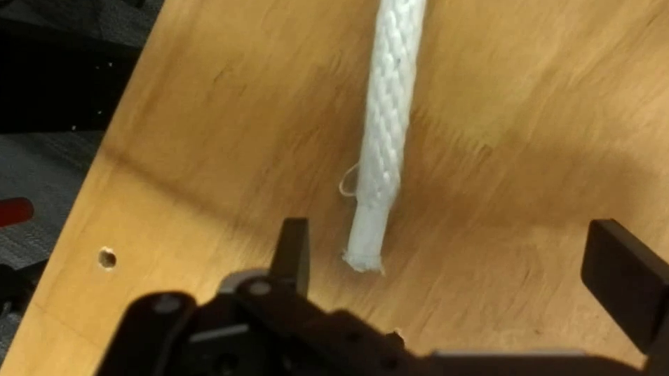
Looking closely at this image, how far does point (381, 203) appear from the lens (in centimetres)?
19.6

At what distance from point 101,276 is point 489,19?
0.202m

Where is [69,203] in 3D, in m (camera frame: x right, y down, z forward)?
(-0.563, 0.033, 1.121)

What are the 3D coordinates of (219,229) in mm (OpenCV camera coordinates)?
(-49, 18, 225)

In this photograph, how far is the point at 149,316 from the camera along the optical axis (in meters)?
0.104

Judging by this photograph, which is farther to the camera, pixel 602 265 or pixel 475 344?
pixel 475 344

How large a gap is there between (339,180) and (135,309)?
0.377ft

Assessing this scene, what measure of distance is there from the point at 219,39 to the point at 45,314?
15.7 centimetres

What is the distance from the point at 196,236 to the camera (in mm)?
228

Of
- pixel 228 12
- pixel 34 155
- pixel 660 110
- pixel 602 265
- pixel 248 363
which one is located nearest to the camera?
pixel 248 363

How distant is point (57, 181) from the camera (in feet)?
3.669

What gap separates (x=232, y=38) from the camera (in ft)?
0.686

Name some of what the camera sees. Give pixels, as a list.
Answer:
- rope (394,68)

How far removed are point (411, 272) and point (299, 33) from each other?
10.7 centimetres

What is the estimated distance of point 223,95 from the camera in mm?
214

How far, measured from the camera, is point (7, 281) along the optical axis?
36.5 centimetres

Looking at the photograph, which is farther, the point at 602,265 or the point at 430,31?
the point at 430,31

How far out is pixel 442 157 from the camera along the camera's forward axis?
7.92 inches
